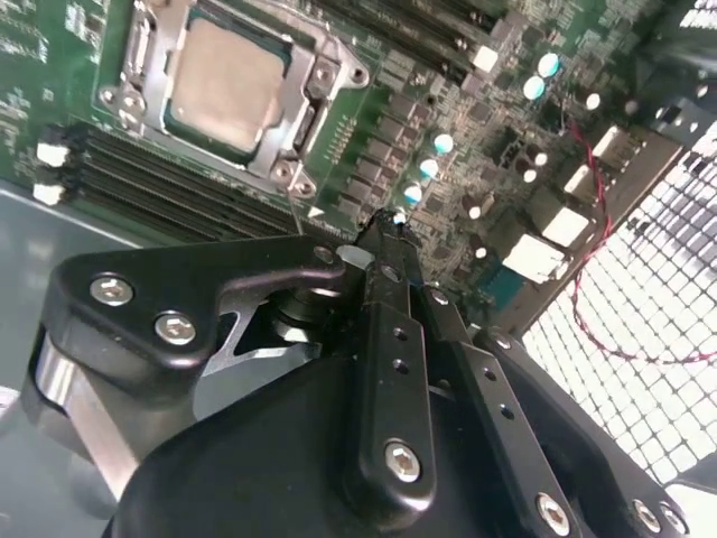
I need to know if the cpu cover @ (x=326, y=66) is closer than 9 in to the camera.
Yes
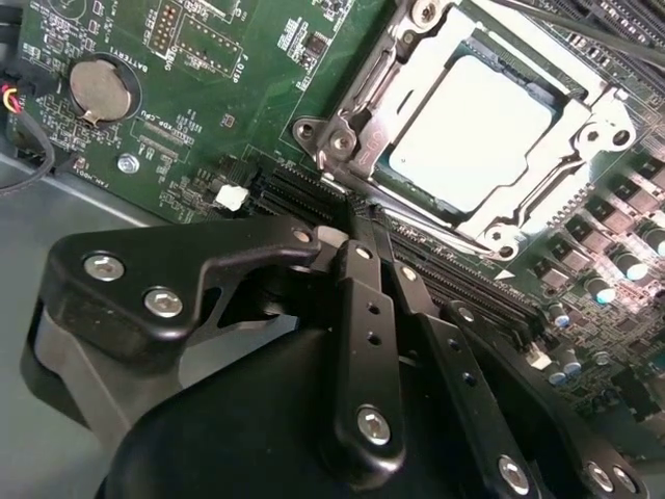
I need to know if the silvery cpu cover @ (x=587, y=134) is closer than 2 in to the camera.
No
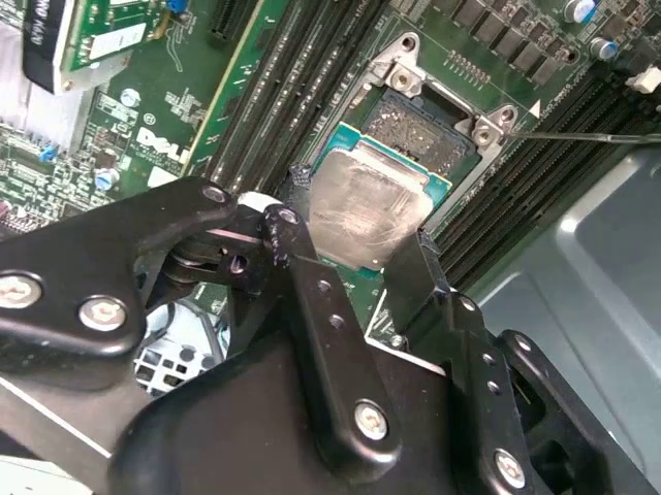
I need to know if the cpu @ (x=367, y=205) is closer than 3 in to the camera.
No
